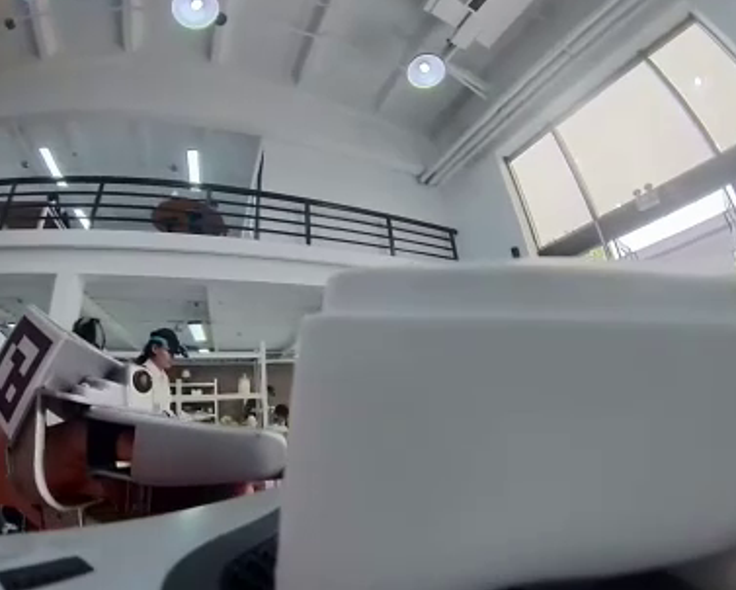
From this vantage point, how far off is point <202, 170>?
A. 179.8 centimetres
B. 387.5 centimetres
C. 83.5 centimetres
B.
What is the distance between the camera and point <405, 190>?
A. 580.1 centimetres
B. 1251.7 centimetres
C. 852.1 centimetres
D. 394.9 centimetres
D.
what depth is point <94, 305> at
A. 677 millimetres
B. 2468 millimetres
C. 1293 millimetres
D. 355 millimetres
B.
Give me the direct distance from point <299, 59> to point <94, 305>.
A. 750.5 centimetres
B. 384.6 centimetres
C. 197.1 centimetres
B.
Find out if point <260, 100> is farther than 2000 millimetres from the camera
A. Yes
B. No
A.
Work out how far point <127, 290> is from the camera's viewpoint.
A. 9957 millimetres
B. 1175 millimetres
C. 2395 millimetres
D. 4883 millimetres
C.
